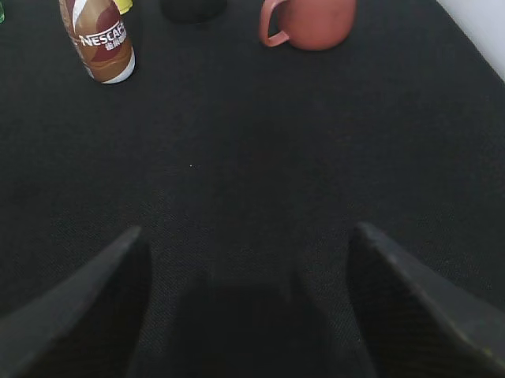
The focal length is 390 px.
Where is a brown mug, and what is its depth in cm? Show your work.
Position in the image: (312, 21)
Edge pixels: (259, 25), (353, 25)
Apparent span = 353 − 259 = 94 px
Physical span ≈ 8.9 cm
Distance = focal length × physical span ÷ apparent span = 390 × 8.9 ÷ 94 = 36.9 cm
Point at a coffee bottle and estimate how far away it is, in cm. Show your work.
Position in the image: (99, 38)
Edge pixels: (74, 46), (125, 29)
Apparent span = √((125 − 74)² + (46 − 29)²) = 54 px
Physical span ≈ 4.5 cm
Distance = focal length × physical span ÷ apparent span = 390 × 4.5 ÷ 54 = 32.5 cm
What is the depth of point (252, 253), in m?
0.256
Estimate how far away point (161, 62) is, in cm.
38.8
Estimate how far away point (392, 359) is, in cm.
9.0
